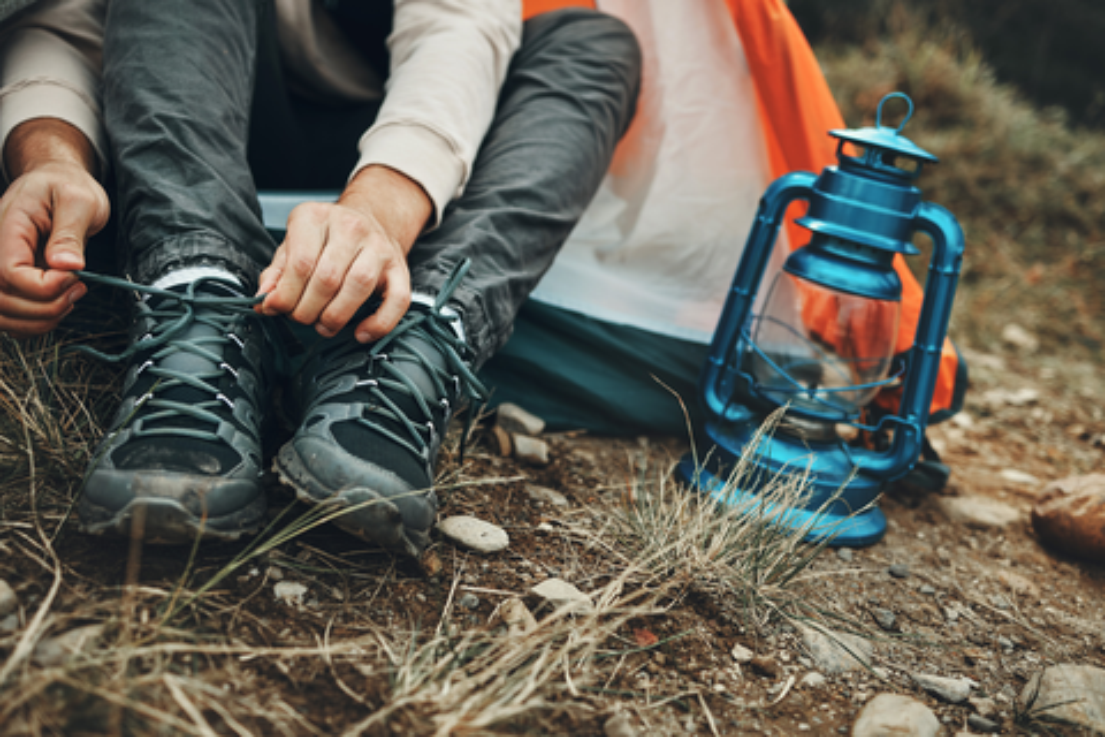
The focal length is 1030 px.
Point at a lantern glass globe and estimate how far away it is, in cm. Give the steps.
Location: (820, 348)
Opposite edges: (751, 335), (889, 360)
Span in the image = √((889 − 751)² + (360 − 335)²) = 140 px
Actual span ≈ 9.7 cm
Depth = focal length × actual span ÷ span in the image = 1030 × 9.7 ÷ 140 = 71.4 cm
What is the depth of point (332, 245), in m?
0.488
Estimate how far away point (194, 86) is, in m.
0.546
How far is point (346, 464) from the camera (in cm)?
47.2
